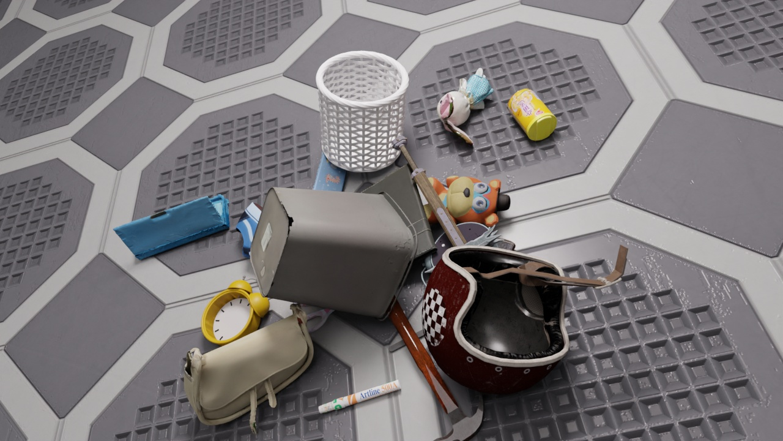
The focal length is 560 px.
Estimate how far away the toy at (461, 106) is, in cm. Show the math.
Edge pixels: (482, 67), (456, 134)
True span across the view ≈ 16.1 cm
Span in the image = √((482 - 456)² + (134 - 67)²) = 72 px
Distance from the camera = focal length × true span / span in the image = 560 × 16.1 / 72 = 125.2 cm
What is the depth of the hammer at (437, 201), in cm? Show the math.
Edge pixels: (397, 138), (505, 246)
True span across the view ≈ 29.0 cm
Span in the image = √((505 - 397)² + (246 - 138)²) = 153 px
Distance from the camera = focal length × true span / span in the image = 560 × 29.0 / 153 = 106.1 cm
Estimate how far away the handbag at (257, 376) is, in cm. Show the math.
Edge pixels: (188, 401), (313, 345)
True span across the view ≈ 23.5 cm
Span in the image = √((313 - 188)² + (401 - 345)²) = 137 px
Distance from the camera = focal length × true span / span in the image = 560 × 23.5 / 137 = 96.1 cm
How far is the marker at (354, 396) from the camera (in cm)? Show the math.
Edge pixels: (318, 410), (400, 384)
True span across the view ≈ 14.8 cm
Span in the image = √((400 - 318)² + (410 - 384)²) = 86 px
Distance from the camera = focal length × true span / span in the image = 560 × 14.8 / 86 = 96.4 cm
